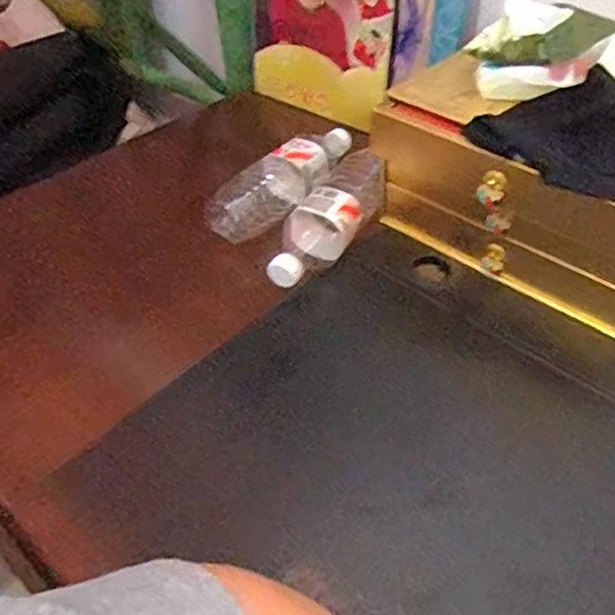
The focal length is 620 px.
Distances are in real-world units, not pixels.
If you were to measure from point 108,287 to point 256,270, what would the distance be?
1.187 ft

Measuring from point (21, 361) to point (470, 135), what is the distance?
32.63 inches

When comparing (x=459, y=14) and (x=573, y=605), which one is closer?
(x=573, y=605)

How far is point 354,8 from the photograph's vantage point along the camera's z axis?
32.41 inches

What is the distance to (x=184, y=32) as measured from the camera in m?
1.176

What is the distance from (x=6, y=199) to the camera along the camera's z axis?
0.876 metres

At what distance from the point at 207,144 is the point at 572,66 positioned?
1.943 ft

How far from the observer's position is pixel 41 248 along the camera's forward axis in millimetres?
969

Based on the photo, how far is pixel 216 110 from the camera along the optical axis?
96.3 centimetres

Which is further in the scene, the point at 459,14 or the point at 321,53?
the point at 321,53

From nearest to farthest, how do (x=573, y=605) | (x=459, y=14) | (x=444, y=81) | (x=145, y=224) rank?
(x=573, y=605), (x=444, y=81), (x=459, y=14), (x=145, y=224)

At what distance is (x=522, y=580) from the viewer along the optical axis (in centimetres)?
49.6

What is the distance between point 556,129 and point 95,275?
2.573 ft

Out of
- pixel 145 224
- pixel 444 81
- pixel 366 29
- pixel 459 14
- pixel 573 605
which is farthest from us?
pixel 145 224

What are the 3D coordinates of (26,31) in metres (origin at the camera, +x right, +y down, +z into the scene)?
(-0.645, -0.638, 1.464)

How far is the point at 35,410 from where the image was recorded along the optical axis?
3.619 feet

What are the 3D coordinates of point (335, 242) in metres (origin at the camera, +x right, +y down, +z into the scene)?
(0.031, -0.070, 0.664)

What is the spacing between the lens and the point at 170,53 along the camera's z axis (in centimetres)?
123.4

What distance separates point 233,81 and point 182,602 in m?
1.048

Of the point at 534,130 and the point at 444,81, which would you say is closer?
the point at 534,130

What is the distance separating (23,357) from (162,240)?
0.289 meters

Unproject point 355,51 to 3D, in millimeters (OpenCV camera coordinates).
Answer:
(67, -360, 855)

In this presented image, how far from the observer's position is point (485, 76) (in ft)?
1.943
